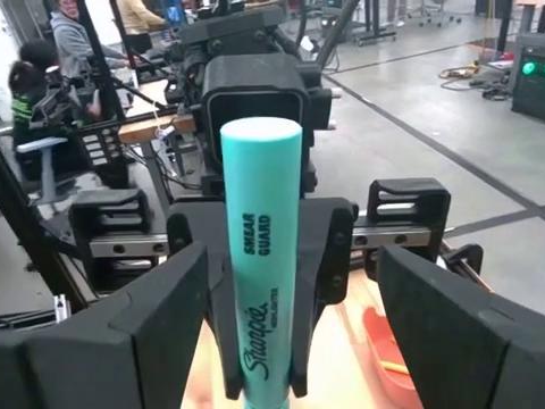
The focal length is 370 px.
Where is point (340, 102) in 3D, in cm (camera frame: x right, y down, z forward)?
(74.5, -113.3, 409.3)

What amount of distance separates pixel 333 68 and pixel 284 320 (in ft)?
17.955

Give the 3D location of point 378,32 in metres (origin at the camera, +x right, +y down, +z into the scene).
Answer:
(1.646, -2.681, 5.720)

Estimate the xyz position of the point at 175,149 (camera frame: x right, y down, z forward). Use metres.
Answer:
(-0.760, -0.430, 2.811)

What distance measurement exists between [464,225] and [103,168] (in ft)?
6.681

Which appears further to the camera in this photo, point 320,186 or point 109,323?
point 320,186

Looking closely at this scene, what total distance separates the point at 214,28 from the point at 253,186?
0.586ft

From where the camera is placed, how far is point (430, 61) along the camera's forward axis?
4.793 metres

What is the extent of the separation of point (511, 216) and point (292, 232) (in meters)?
2.398

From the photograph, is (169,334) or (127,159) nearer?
(169,334)

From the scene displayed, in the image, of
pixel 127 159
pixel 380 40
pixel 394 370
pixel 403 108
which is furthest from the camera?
pixel 380 40

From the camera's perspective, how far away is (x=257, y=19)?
0.225 meters

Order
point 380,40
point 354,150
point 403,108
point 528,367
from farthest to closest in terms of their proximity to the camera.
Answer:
point 380,40 → point 403,108 → point 354,150 → point 528,367

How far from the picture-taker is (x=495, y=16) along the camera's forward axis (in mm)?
4123

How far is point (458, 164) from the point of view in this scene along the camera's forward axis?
2648mm

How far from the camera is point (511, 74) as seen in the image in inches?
132.09

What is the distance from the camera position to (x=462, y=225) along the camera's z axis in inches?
81.98

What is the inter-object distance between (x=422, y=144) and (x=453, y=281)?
10.260ft

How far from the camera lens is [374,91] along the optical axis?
169.41 inches

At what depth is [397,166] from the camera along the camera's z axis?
271.6 centimetres

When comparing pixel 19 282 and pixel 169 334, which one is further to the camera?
pixel 19 282

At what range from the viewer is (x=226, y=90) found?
6.40 inches

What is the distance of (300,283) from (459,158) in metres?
2.921
